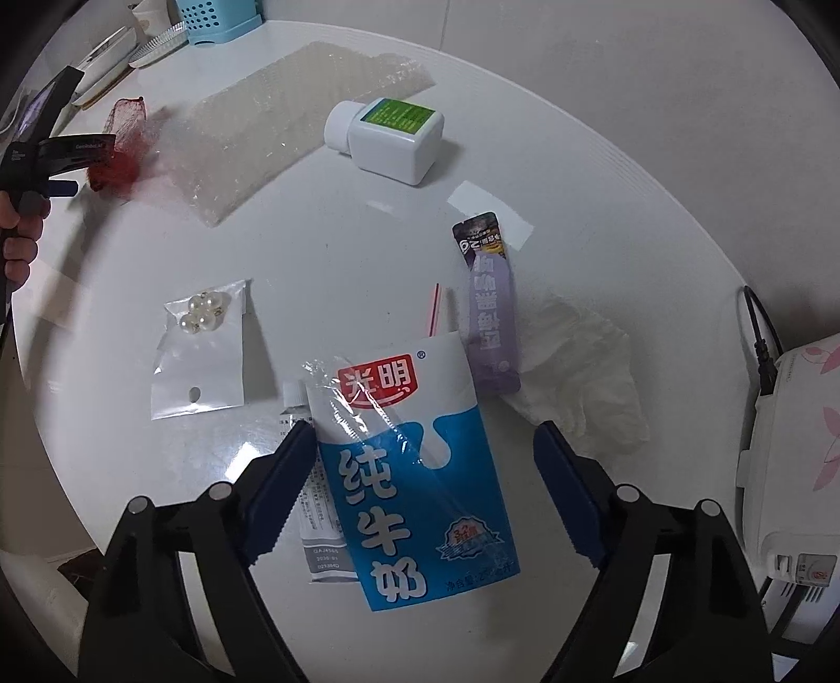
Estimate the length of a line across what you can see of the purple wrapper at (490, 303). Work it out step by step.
Physical span ≈ 2.5 cm
Edges: (468, 306), (514, 301)
Span in pixels = √((514 − 468)² + (306 − 301)²) = 46 px
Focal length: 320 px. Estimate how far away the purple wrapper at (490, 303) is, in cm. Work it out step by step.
Distance from the camera = focal length × physical span / span in pixels = 320 × 2.5 / 46 = 17.4 cm
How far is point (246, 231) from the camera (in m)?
0.172
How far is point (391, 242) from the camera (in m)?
0.178
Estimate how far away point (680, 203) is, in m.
0.220
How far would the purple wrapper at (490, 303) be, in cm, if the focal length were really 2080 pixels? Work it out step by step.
Distance from the camera = focal length × physical span / span in pixels = 2080 × 2.5 / 46 = 113.0 cm
